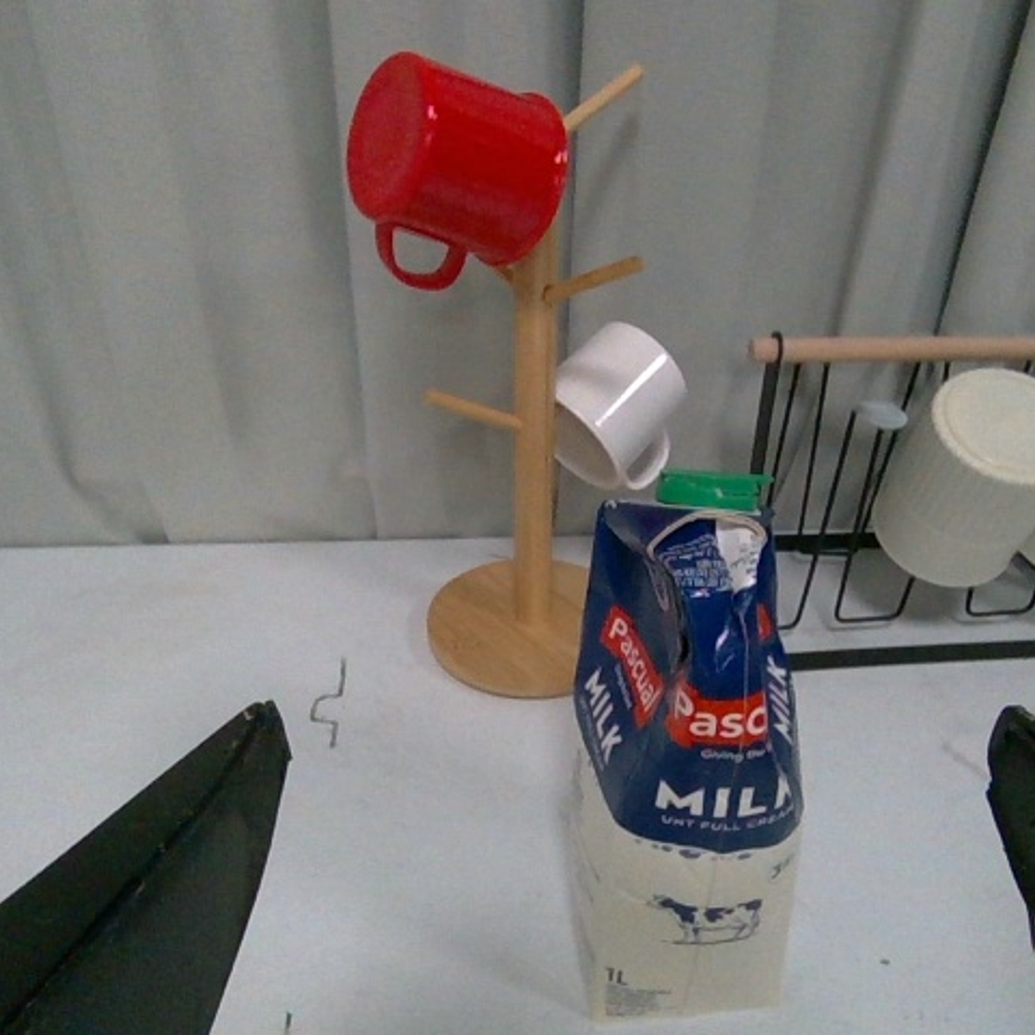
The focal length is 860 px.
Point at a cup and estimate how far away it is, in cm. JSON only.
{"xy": [453, 156], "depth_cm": 32.6}
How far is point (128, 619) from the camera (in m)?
0.531
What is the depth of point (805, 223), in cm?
49.3
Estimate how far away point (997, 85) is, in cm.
46.8
